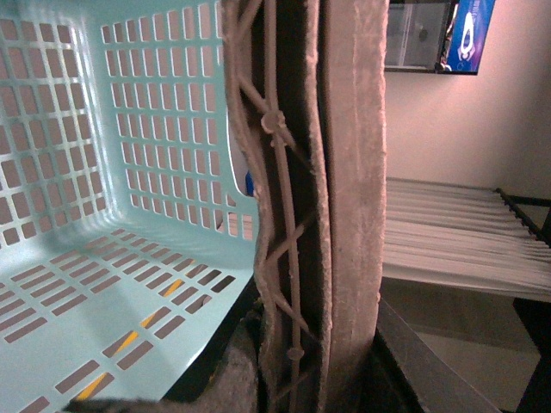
Between the spot at pixel (166,287) and the spot at pixel (374,46), the one lying at greater depth is the spot at pixel (166,287).
Measured from the camera, the spot at pixel (122,77) is 31.3 cm away.
In camera coordinates, the spot at pixel (69,237) has a depth of 33.1 cm.
In the comparison between the spot at pixel (72,264) and the spot at pixel (125,212), the closer to the camera is the spot at pixel (72,264).
The camera is separated from the spot at pixel (185,229) by 34.7 cm.
